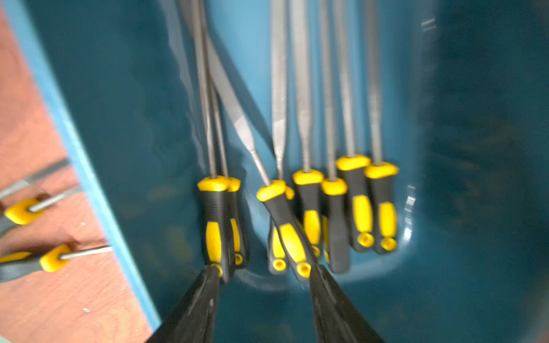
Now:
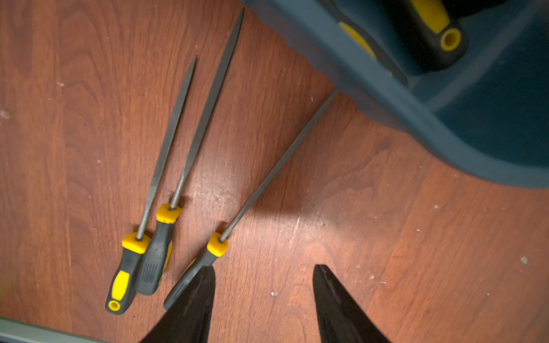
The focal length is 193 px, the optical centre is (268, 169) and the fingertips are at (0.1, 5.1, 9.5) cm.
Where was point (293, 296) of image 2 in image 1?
[100, 319]
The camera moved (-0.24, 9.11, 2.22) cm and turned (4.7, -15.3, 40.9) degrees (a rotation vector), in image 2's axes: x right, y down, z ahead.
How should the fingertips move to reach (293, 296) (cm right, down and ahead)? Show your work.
Match in image 1: (100, 319)
Lens distortion: small
With the camera's turn undone = (100, 319) rotated by (-4.7, 15.3, -40.9) degrees = (293, 385)
Parallax in y = 385 - 296 = 89 px
Pixels from centre = 385 - 169 = 216 px
Depth = (focal length * move down - pixels from centre * move ahead) / parallax = (193 * 9.11 - 216 * 2.22) / 89 = (1758.23 - 479.52) / 89 = 1278.71 / 89 = 14.4 cm
Right of the camera: about 1.9 cm
Down from the camera: about 8.8 cm
From the fingertips = (right, down, depth) - fingertips = (1.9, 8.8, 14.4) - (0.1, 5.1, 9.5) = (1.8, 3.7, 4.9) cm
Is that point where the fingertips would close? no
